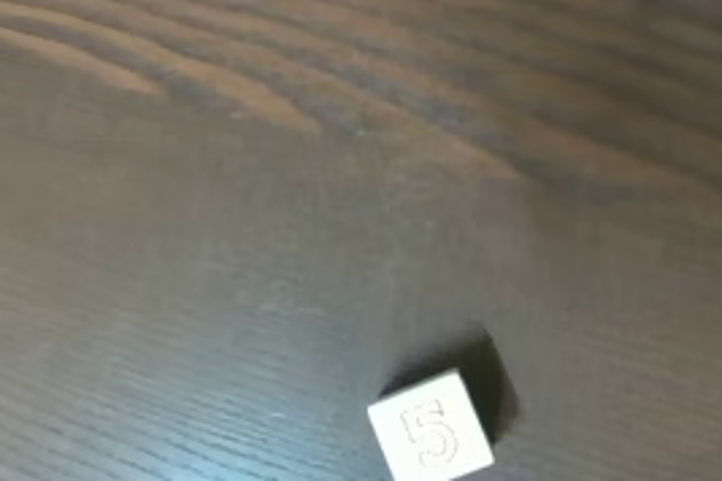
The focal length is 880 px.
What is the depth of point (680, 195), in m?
0.289
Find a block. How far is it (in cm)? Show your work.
Pixel: (431, 439)
Edges: (410, 387), (448, 479)
Span in pixels = sqrt((448 - 410)^2 + (479 - 387)^2) = 100 px
Physical span ≈ 3.0 cm
Depth = focal length * physical span / span in pixels = 880 * 3.0 / 100 = 26.4 cm
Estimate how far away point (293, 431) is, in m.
0.308
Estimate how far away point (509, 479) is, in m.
0.294
